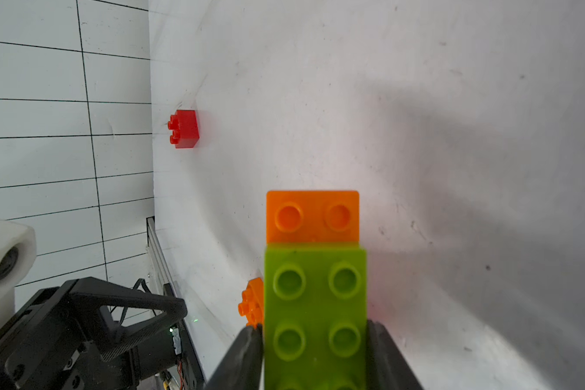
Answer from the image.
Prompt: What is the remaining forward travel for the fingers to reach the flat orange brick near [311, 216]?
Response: 1.5 cm

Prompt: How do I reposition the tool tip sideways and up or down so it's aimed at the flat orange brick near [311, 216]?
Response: 0.1 cm left / 3.5 cm up

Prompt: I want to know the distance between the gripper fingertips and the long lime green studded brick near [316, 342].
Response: 1.0 cm

